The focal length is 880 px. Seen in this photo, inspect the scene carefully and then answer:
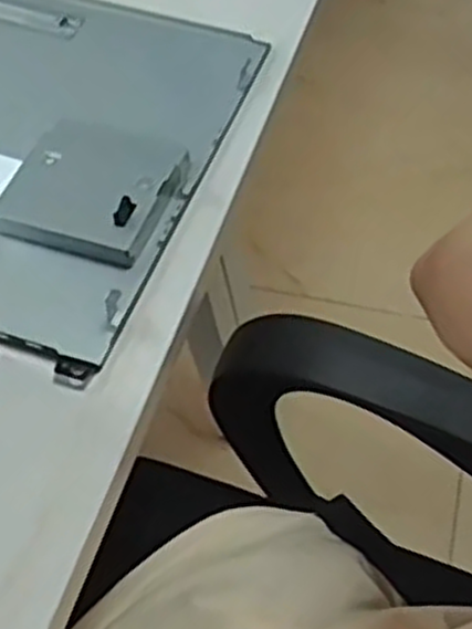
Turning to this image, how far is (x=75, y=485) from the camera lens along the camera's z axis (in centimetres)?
46.4

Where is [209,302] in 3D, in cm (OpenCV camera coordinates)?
(-3.0, -1.4, 102.7)

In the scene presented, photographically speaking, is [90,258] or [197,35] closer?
[90,258]

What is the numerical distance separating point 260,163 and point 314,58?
0.26 meters

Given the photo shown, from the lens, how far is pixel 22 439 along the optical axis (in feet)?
1.55

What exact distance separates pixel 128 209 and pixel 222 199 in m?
0.07

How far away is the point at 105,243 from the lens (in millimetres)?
529

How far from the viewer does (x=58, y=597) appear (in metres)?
0.44

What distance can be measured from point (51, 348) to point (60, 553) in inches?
4.56

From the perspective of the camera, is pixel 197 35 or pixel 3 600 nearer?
pixel 3 600

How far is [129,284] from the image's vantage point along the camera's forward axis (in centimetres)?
52.8

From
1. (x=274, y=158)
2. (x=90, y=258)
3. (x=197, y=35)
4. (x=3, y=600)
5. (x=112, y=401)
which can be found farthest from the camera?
(x=274, y=158)

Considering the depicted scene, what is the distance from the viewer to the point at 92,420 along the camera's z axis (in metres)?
0.48

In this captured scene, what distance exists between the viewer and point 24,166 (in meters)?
0.57

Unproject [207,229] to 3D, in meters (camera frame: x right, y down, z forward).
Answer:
(-0.017, -0.052, 0.546)

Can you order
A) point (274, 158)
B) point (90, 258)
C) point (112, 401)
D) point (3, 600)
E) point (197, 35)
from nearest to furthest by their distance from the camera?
point (3, 600) → point (112, 401) → point (90, 258) → point (197, 35) → point (274, 158)

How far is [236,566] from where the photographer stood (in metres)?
0.54

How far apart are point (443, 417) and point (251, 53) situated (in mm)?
293

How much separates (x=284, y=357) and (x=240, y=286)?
2.706 ft

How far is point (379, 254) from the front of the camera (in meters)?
1.72

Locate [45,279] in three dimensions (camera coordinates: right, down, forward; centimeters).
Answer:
(-11.5, -2.1, 54.1)

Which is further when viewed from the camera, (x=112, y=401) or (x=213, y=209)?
(x=213, y=209)

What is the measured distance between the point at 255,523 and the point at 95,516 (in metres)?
0.17
